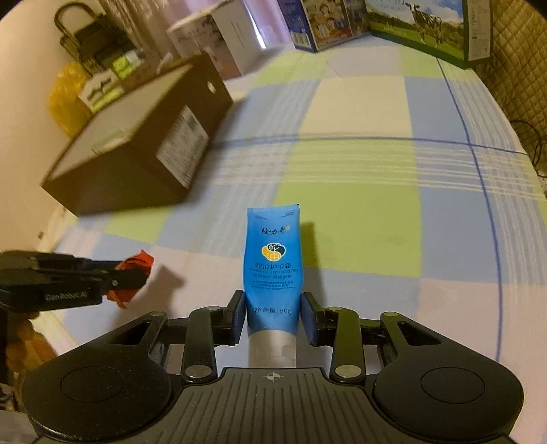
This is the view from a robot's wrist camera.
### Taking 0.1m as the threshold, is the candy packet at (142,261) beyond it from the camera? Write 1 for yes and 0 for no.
1

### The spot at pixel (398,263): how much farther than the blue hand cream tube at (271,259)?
around 0.035m

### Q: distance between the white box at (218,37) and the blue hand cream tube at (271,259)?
around 0.496m

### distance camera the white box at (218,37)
around 0.395m

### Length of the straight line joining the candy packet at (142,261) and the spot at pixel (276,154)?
around 0.196m

